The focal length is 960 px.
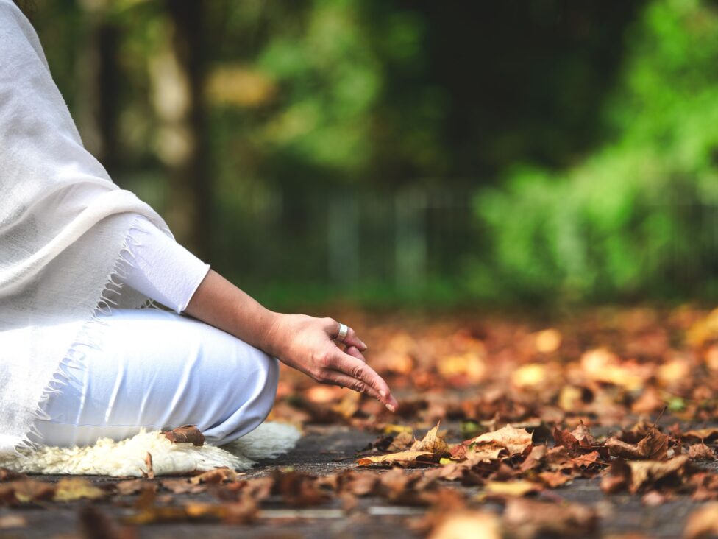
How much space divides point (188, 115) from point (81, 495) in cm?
1010

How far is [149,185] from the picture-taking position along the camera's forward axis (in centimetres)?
1629

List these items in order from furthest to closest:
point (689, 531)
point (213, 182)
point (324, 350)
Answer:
point (213, 182) > point (324, 350) > point (689, 531)

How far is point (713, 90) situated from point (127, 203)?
47.0 feet

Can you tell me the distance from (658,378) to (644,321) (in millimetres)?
4241

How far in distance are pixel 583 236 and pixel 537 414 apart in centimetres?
896

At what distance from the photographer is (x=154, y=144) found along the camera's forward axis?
21.9m

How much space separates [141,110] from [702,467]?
71.6 ft

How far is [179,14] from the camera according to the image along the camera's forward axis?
453 inches

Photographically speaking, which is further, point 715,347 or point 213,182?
point 213,182

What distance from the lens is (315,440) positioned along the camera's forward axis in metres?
3.21

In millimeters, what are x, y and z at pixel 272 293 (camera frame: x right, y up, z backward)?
(-1263, -349, -14094)

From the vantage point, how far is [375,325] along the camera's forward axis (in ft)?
30.8

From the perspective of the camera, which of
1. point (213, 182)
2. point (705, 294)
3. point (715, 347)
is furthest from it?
point (213, 182)

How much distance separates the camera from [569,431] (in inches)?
102

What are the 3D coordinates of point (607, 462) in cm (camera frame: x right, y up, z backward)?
(62, -48, -240)

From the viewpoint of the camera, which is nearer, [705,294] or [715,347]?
[715,347]

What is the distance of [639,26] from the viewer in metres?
16.8

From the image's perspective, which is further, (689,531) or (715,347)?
(715,347)

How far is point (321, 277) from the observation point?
16.2 m

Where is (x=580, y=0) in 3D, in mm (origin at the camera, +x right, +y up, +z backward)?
(4655, 5643, -20206)

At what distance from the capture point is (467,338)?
7.53 meters

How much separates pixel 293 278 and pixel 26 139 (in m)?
13.9
